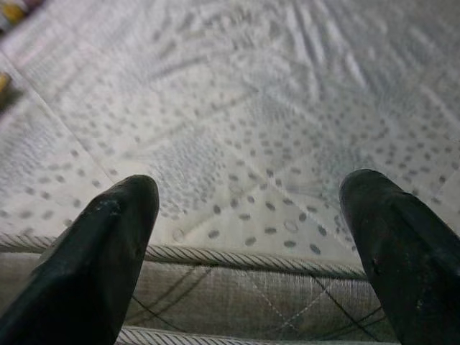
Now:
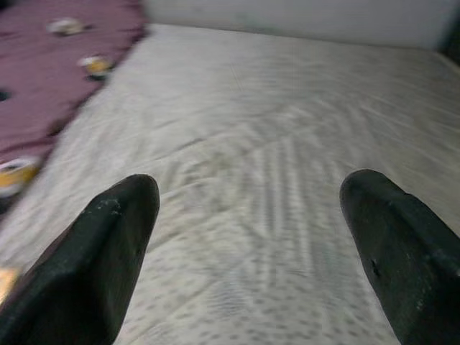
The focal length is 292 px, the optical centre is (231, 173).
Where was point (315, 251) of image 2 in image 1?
[368, 76]
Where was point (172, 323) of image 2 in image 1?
[206, 125]
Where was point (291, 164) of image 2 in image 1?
[326, 16]
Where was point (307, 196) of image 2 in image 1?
[349, 38]
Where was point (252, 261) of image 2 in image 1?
[295, 81]
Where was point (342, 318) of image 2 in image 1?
[414, 125]
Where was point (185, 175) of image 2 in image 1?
[204, 21]
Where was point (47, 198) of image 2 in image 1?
[42, 35]
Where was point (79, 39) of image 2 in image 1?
out of view
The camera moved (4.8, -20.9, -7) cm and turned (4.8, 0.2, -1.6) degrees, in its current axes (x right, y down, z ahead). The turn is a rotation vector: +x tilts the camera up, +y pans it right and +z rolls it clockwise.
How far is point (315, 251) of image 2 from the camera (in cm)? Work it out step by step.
In image 1: (368, 76)
Lens distortion: small
Corrected for the turn = (368, 76) rotated by (-4.8, -0.2, 1.6) degrees = (366, 106)
Disparity in y = 106 - 251 = -145 px
Pixels from centre = 106 - 173 = -67 px
Depth = (focal length * move down - pixels from centre * move ahead) / disparity = (292 * (-20.9) - (-67) * (-7)) / (-145) = (-6102.8 - 469) / (-145) = -6571.8 / (-145) = 45.3 cm
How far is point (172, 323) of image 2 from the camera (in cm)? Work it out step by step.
In image 1: (206, 125)
Lens distortion: small
Corrected for the turn = (206, 125) rotated by (-4.8, -0.2, 1.6) degrees = (206, 149)
Disparity in y = 149 - 323 = -174 px
Pixels from centre = 149 - 173 = -24 px
Depth = (focal length * move down - pixels from centre * move ahead) / disparity = (292 * (-20.9) - (-24) * (-7)) / (-174) = (-6102.8 - 168) / (-174) = -6270.8 / (-174) = 36.0 cm
